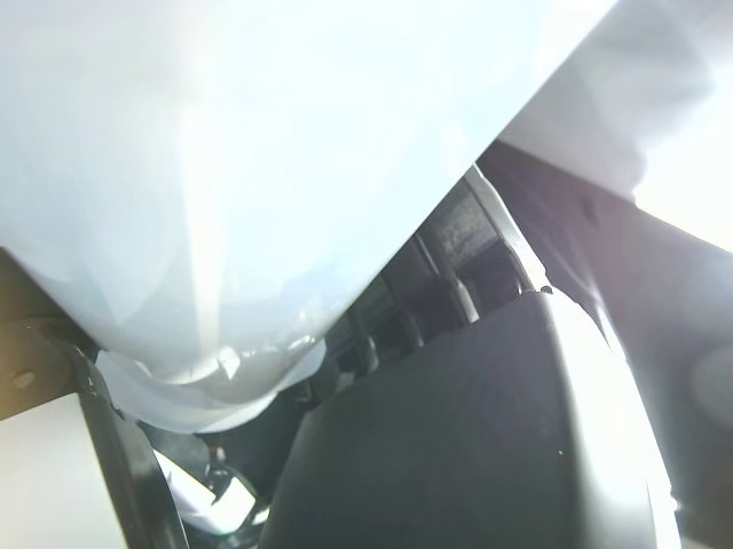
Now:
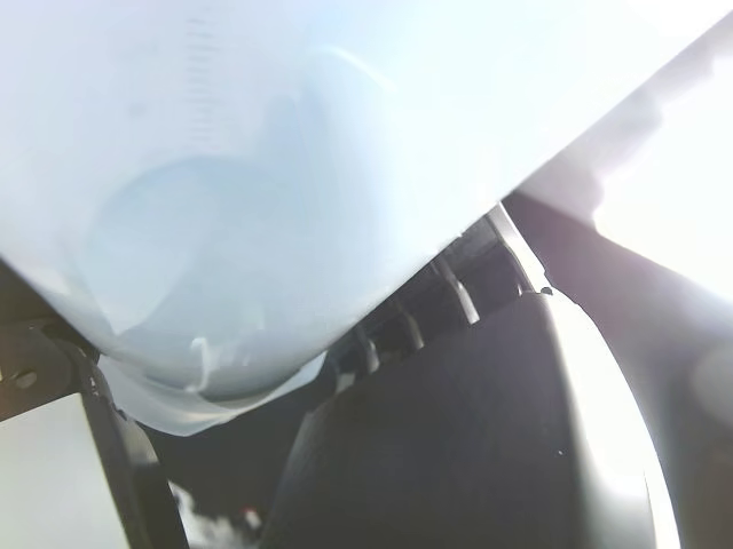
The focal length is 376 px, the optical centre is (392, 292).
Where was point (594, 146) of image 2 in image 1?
[639, 115]
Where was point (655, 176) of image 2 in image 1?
[704, 147]
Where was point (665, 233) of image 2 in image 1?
[711, 209]
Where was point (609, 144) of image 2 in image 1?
[655, 113]
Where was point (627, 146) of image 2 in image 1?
[674, 115]
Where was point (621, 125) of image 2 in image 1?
[669, 91]
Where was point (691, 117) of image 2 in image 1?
out of view
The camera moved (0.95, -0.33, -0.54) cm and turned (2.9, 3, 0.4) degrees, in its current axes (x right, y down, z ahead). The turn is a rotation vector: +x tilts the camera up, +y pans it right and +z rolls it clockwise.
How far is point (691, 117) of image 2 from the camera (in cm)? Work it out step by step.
In image 1: out of view, so can't triangulate
Estimated depth ≈ 31.0 cm
